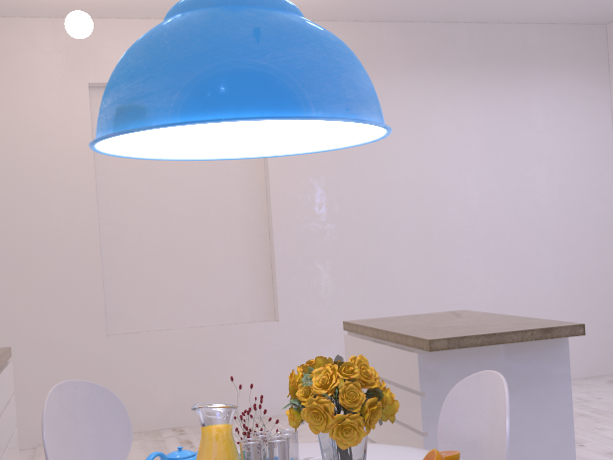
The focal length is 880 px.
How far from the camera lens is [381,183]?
22.3 feet

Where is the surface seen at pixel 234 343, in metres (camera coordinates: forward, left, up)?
(6.50, 0.52, -0.83)

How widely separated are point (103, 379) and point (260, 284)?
4.34ft

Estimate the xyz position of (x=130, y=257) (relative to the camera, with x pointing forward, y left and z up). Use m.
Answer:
(6.49, 1.27, -0.20)

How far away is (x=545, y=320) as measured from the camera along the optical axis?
361 centimetres

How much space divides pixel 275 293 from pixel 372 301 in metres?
0.75

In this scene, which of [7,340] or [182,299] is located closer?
[7,340]

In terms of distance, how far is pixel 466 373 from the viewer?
133 inches

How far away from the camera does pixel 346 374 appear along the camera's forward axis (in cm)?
179

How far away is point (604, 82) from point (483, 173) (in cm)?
136

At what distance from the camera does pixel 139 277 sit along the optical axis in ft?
21.3

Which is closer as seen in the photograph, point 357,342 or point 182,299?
point 357,342

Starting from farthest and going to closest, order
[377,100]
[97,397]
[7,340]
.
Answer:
[7,340], [97,397], [377,100]

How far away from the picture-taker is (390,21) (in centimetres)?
688

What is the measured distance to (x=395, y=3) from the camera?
6.38m

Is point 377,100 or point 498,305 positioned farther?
point 498,305

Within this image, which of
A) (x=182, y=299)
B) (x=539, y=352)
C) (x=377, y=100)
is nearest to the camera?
(x=377, y=100)

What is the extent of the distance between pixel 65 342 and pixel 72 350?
7cm

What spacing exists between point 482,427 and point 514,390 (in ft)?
3.68

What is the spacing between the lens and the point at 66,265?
625 cm

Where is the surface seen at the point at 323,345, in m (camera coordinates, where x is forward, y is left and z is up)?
(6.65, -0.13, -0.87)

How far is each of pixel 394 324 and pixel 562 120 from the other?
3912 millimetres

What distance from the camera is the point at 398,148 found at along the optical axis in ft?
22.5
